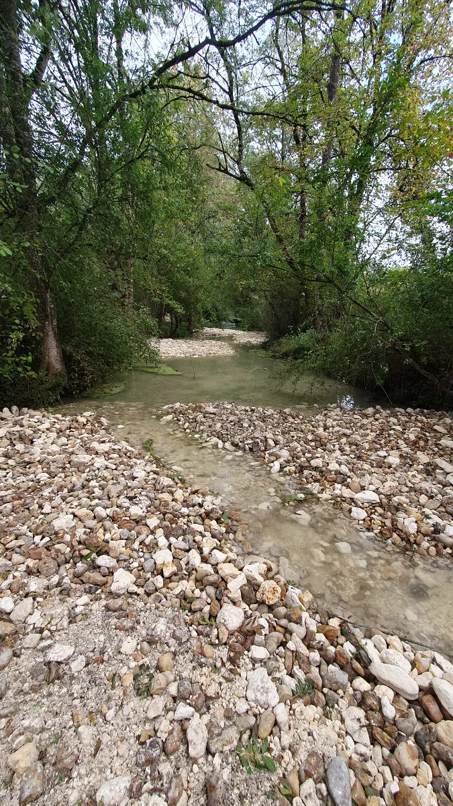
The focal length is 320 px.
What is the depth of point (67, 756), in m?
1.169
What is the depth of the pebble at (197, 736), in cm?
125.6
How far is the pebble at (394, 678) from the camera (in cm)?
148.2
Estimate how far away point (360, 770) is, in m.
1.186
